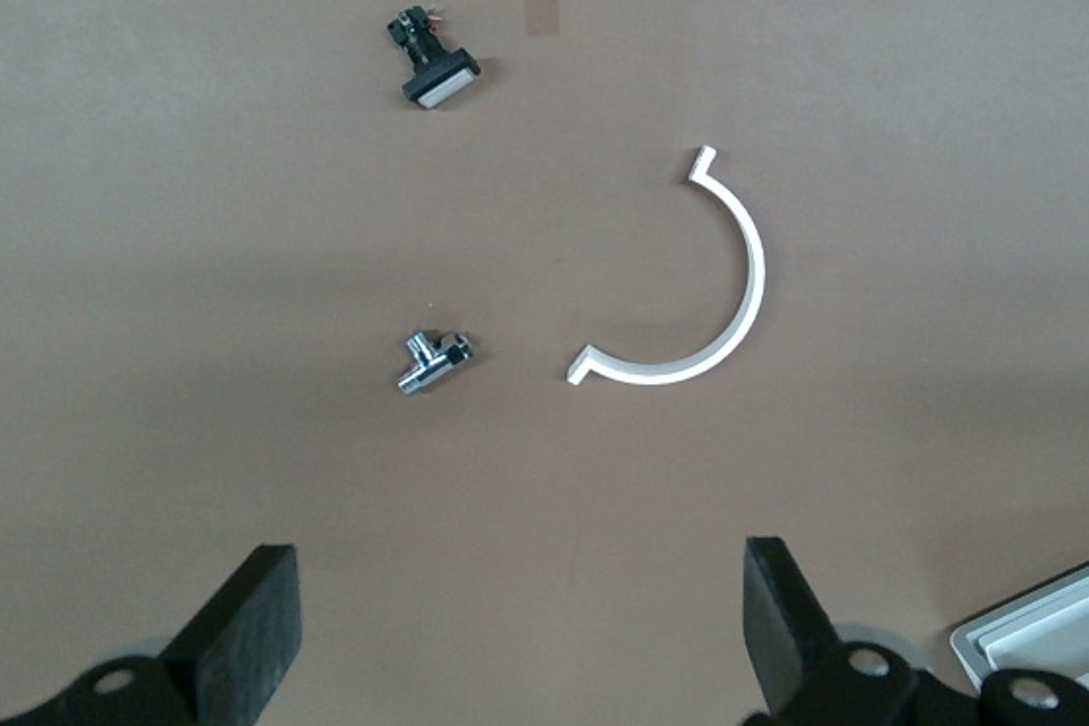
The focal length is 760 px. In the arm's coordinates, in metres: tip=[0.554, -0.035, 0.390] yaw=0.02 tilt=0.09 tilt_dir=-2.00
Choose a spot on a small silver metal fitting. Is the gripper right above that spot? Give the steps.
Small silver metal fitting: at (442, 356)
Spot straight below the gripper: (580, 264)
Error right in the picture ≈ -0.101 m
Error up in the picture ≈ -0.063 m
Picture right, in the arm's axes = (cos(yaw), sin(yaw)) = (cos(0.02), sin(0.02)) = (1.000, 0.020)
Picture up, in the arm's axes = (-sin(yaw), cos(yaw)) = (-0.020, 1.000)
Move = error right * picture right + error up * picture up = -0.101 * (1.000, 0.020) + (-0.063) * (-0.020, 1.000) = (-0.100, -0.065) m
Goal = tip + move = (0.554, -0.035) + (-0.100, -0.065) = (0.454, -0.100) m
Length of the move = sqrt((-0.100)^2 + (-0.065)^2) = 0.119 m
Lined up (within 0.02 m)? 0.119 >= 0.02, so no
